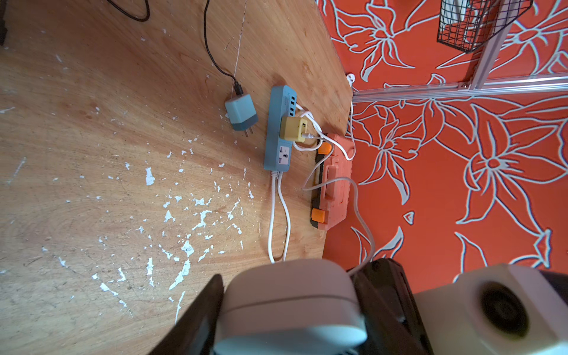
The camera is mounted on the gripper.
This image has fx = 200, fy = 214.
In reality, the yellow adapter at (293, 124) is 1.9 in wide.
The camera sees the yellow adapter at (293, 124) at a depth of 14.5 in.
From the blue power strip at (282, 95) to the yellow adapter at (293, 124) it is 2.5 in.
